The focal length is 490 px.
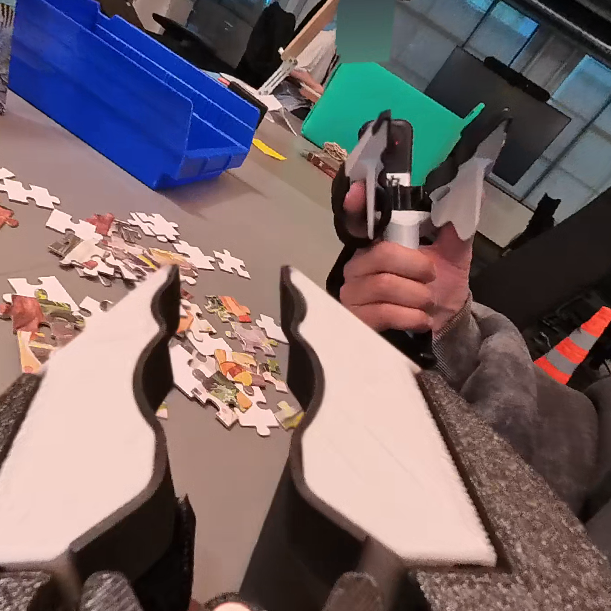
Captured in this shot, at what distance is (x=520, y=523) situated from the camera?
71 millimetres

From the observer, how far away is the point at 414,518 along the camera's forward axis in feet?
0.23

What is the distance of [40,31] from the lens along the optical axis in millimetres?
468

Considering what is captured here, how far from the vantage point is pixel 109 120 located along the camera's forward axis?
487mm

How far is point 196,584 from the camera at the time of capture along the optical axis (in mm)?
197

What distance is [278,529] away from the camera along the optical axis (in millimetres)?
232

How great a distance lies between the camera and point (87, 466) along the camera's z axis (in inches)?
2.73

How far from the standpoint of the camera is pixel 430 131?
140.8cm
